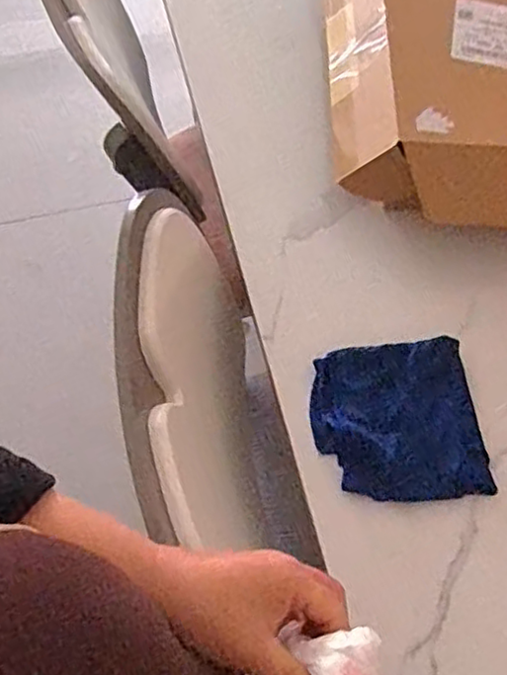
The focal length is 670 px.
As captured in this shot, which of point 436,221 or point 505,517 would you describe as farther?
point 436,221

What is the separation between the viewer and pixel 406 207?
739mm

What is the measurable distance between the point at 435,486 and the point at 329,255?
0.899 ft

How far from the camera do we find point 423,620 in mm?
552

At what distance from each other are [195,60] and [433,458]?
91.7 cm

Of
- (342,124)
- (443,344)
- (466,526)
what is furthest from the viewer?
(342,124)

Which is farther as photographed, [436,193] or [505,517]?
[436,193]

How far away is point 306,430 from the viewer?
0.635 meters

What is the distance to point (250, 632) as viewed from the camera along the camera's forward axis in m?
0.370

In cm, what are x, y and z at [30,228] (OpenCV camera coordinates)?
(-55.4, -26.7, 175.1)

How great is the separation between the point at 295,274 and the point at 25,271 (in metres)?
1.184

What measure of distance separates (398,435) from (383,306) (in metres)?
0.154

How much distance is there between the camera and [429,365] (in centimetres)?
64.4

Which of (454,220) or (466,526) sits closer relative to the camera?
(466,526)

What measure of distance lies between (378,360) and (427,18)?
448mm

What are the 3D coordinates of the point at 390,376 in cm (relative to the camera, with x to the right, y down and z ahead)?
(13.4, 3.8, 64.1)

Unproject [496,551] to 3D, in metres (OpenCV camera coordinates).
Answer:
(0.220, 0.194, 0.583)

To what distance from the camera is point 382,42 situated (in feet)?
2.499

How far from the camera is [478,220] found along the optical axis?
713mm

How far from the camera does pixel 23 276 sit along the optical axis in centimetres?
177.4

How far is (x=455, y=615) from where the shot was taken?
1.822ft

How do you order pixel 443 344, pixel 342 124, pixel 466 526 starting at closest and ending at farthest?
pixel 466 526 → pixel 443 344 → pixel 342 124

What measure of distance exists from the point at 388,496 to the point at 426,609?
0.337 ft
